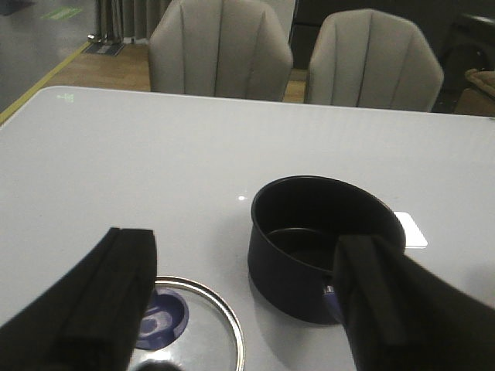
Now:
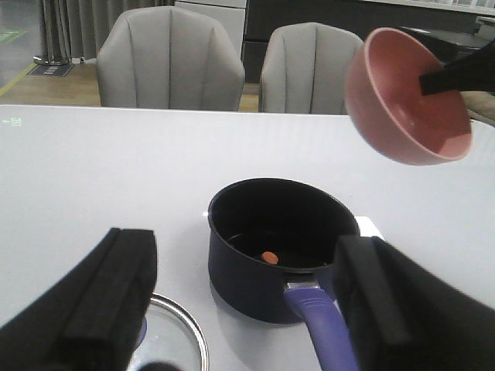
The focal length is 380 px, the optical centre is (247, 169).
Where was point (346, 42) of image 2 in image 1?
[401, 31]
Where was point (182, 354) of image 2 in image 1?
[219, 344]
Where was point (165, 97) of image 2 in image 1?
[212, 83]
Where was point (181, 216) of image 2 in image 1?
[223, 206]
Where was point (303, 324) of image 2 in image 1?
[340, 326]
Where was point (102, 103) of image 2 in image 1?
[151, 88]
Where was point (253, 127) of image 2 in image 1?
[298, 118]
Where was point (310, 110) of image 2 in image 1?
[358, 101]
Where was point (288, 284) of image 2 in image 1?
[328, 287]
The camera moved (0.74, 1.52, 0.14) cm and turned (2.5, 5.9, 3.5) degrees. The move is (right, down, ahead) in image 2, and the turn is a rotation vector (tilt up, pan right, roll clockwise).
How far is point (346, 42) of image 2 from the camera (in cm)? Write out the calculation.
In image 1: (401, 31)
Lens distortion: small
Corrected for the turn = (401, 31) rotated by (-2.5, -5.9, -3.5) degrees = (348, 46)
Shift in y = 46 - 42 = 4 px, too small to triangulate
Depth ≈ 132.6 cm
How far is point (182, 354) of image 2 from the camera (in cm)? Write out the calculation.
In image 1: (219, 344)
Lens distortion: small
Corrected for the turn = (219, 344) rotated by (-2.5, -5.9, -3.5) degrees = (190, 369)
Shift in y = 369 - 354 = 15 px
Pixels from centre = 369 - 169 = 200 px
Depth = (focal length * move down - pixels from centre * move ahead) / shift = (380 * 1.52 - 200 * 0.14) / 15 = (577.6 - 28) / 15 = 549.6 / 15 = 36.6 cm
